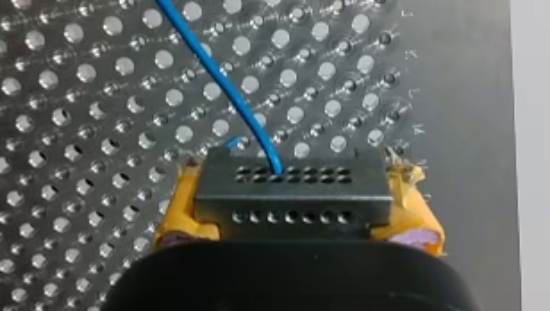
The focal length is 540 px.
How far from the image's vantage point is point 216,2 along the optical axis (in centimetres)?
28.9

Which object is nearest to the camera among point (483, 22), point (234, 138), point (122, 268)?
point (483, 22)

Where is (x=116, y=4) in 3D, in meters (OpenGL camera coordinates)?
(-0.084, 0.080, -0.292)

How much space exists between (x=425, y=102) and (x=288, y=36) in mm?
86

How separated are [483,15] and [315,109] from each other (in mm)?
103

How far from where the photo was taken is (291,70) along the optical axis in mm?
299

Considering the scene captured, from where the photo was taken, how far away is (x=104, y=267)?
0.35 meters

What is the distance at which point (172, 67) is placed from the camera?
0.991 ft

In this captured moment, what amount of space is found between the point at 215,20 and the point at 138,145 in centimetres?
8.6

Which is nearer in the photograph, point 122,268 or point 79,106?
point 79,106

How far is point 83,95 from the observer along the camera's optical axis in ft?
1.02

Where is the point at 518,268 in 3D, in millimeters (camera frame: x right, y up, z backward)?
(157, -73, -341)

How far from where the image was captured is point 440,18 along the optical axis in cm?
28.6

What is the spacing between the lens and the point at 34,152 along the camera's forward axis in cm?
32.6

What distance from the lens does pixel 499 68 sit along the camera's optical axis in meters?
0.29

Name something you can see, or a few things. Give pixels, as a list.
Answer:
- blue cable (199, 50)
- black connector (290, 195)

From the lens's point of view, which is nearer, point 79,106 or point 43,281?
point 79,106

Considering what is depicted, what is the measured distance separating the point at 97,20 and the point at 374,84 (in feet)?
0.51
